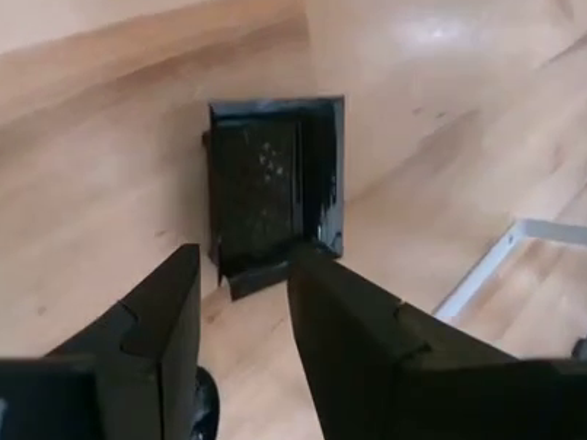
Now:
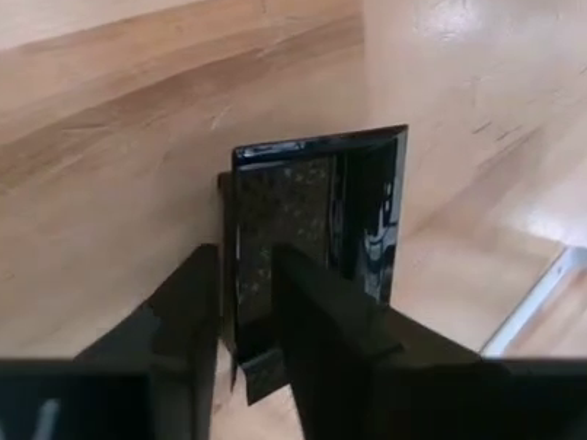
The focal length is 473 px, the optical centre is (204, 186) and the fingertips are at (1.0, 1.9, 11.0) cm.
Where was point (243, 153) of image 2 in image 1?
[218, 108]
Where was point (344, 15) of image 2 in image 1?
[292, 16]
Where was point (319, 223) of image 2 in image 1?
[285, 183]
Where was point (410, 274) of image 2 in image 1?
[359, 234]
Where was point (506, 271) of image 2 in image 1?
[454, 238]
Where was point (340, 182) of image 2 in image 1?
[297, 146]
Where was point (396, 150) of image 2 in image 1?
[335, 117]
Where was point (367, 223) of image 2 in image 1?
[323, 186]
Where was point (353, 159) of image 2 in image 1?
[305, 125]
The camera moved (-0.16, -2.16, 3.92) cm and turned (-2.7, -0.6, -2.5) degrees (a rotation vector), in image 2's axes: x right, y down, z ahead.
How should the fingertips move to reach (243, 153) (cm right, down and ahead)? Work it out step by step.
Same point in image 1: (218, 108)
Lens distortion: small
Corrected for the turn = (218, 108) rotated by (2.7, 0.6, 2.5) degrees = (227, 86)
Disparity in y = 86 - 153 = -67 px
Pixels from centre = 86 - 186 = -100 px
Depth = (focal length * move down - pixels from centre * move ahead) / disparity = (473 * (-2.16) - (-100) * 3.92) / (-67) = (-1021.68 - (-392)) / (-67) = -629.68 / (-67) = 9.4 cm
Right of the camera = (x - centre x) * depth / focal length = (243 - 204) * 9.4 / 473 = 0.8 cm
Down from the camera = (y - centre y) * depth / focal length = (153 - 186) * 9.4 / 473 = -0.7 cm
Offset = (right, down, depth) - fingertips = (0.8, -0.7, 9.4) - (1.0, 1.9, 11.0) = (-0.2, -2.6, -1.6) cm
If I closed now, would that point be between the fingertips? no
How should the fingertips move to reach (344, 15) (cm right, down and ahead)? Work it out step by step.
Same point in image 1: (292, 16)
Lens distortion: small
Corrected for the turn = (292, 16) rotated by (2.7, 0.6, 2.5) degrees = (307, -6)
Disparity in x = 307 - 344 = -37 px
Pixels from centre = 307 - 204 = 103 px
Depth = (focal length * move right - pixels from centre * move ahead) / disparity = (473 * (-0.16) - 103 * 3.92) / (-37) = (-75.68 - 403.76) / (-37) = -479.44 / (-37) = 13.0 cm
Right of the camera = (x - centre x) * depth / focal length = (344 - 204) * 13.0 / 473 = 3.8 cm
Down from the camera = (y - centre y) * depth / focal length = (15 - 186) * 13.0 / 473 = -4.7 cm
Offset = (right, down, depth) - fingertips = (3.8, -4.7, 13.0) - (1.0, 1.9, 11.0) = (2.8, -6.6, 2.0) cm
If I closed now, would that point be between the fingertips? no
